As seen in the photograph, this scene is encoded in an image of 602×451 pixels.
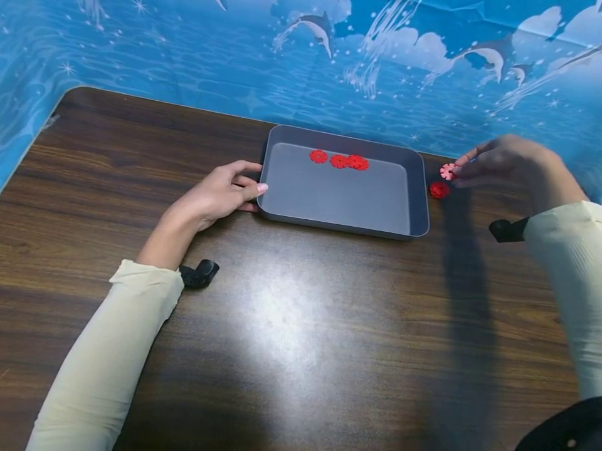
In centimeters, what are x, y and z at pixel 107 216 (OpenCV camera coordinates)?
(-27.7, -1.4, 41.2)

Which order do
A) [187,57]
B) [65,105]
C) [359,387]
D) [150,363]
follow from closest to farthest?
[150,363]
[359,387]
[187,57]
[65,105]

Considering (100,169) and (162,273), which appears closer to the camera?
(162,273)

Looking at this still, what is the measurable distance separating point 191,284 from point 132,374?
0.382 ft

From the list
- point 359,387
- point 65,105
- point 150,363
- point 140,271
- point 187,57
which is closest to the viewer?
point 140,271

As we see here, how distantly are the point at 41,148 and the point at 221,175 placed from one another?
0.299 m

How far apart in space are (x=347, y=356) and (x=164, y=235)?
0.954 feet

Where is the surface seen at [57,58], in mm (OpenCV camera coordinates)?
(-370, -283, 435)

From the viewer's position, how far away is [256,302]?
1.317 ft

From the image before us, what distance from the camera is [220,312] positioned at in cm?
38.5

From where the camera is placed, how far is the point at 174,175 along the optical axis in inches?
17.89

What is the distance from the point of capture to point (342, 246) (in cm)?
46.2

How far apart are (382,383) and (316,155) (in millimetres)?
396

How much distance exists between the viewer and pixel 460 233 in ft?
1.700

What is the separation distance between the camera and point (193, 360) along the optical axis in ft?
1.173

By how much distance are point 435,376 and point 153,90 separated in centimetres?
65.2

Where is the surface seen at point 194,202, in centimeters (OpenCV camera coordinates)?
(-12.4, -3.0, 34.1)

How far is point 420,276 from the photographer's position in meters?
0.471

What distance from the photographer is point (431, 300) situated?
1.490 ft

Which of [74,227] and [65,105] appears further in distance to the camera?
[65,105]

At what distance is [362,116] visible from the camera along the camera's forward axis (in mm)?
506

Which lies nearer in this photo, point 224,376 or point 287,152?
point 224,376

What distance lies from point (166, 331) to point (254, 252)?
0.519 feet
